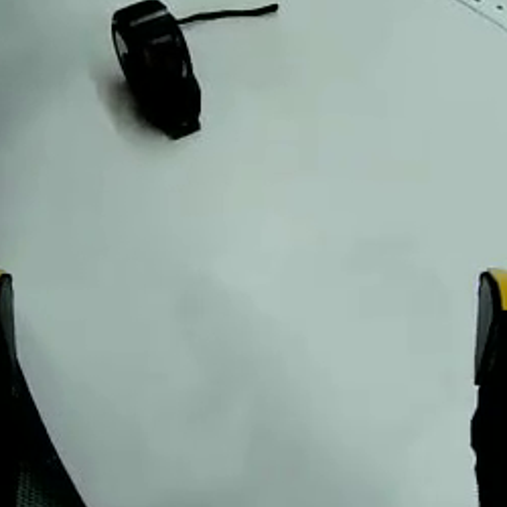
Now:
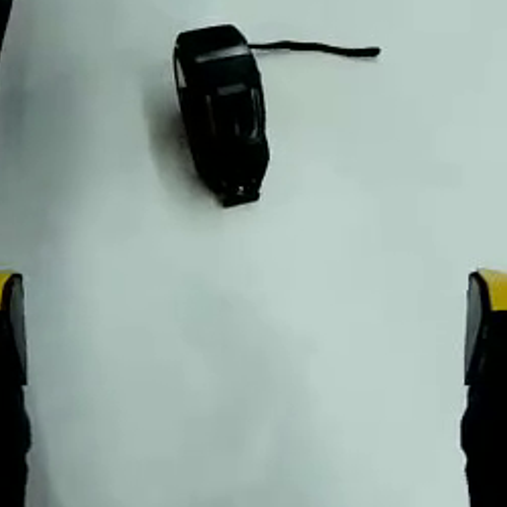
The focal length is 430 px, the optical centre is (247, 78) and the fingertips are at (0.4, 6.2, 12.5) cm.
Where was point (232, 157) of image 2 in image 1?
[169, 94]
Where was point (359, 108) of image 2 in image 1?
[271, 53]
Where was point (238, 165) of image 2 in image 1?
[176, 102]
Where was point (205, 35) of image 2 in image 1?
[135, 8]
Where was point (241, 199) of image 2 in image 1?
[186, 131]
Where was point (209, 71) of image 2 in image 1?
[142, 31]
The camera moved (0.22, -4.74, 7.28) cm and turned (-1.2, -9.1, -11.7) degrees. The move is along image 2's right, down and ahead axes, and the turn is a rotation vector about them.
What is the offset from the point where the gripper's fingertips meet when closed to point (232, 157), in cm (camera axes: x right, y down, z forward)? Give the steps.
In image 1: (169, 94)
Lens distortion: small
With the camera's turn undone = (169, 94) rotated by (1.2, 9.1, 11.7) degrees = (237, 76)
Shift in y = 76 - 157 = -81 px
Pixels from centre = 76 - 78 = -2 px
Depth = (focal length * move down - pixels from centre * move ahead) / shift = (430 * (-4.74) - (-2) * 7.28) / (-81) = (-2038.2 - (-14.56)) / (-81) = -2023.64 / (-81) = 25.0 cm
Right of the camera = (x - centre x) * depth / focal length = (232 - 247) * 25.0 / 430 = -0.9 cm
Down from the camera = (y - centre y) * depth / focal length = (157 - 78) * 25.0 / 430 = 4.6 cm
Offset = (right, down, depth) - fingertips = (-0.9, 4.6, 25.0) - (0.4, 6.2, 12.5) = (-1.3, -1.6, 12.5) cm
Would closing now pinch that exact spot? no
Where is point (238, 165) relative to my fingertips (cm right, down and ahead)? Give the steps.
In image 1: (176, 102)
Lens distortion: small
With the camera's turn undone = (176, 102) rotated by (1.2, 9.1, 11.7) degrees = (242, 85)
Shift in y = 85 - 165 = -80 px
Pixels from centre = 85 - 78 = 7 px
Depth = (focal length * move down - pixels from centre * move ahead) / shift = (430 * (-4.74) - 7 * 7.28) / (-80) = (-2038.2 - 50.96) / (-80) = -2089.16 / (-80) = 26.1 cm
Right of the camera = (x - centre x) * depth / focal length = (238 - 247) * 26.1 / 430 = -0.5 cm
Down from the camera = (y - centre y) * depth / focal length = (165 - 78) * 26.1 / 430 = 5.3 cm
Offset = (right, down, depth) - fingertips = (-0.5, 5.3, 26.1) - (0.4, 6.2, 12.5) = (-0.9, -0.9, 13.6) cm
Would closing now pinch that exact spot? no
